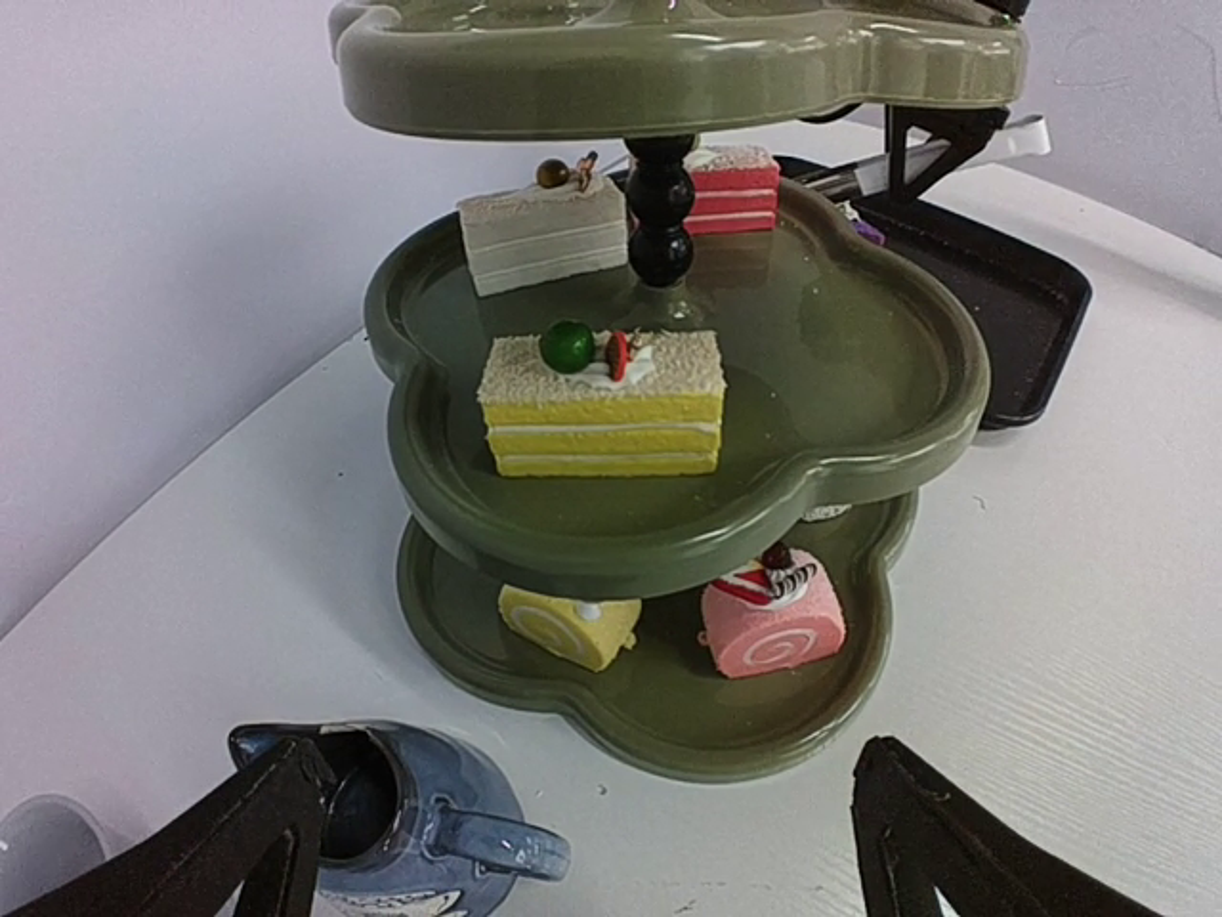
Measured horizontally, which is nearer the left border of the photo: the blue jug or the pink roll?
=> the blue jug
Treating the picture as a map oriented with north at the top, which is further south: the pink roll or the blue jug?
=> the blue jug
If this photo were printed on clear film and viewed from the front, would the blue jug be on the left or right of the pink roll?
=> left
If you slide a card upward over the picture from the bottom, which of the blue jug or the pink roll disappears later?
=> the pink roll
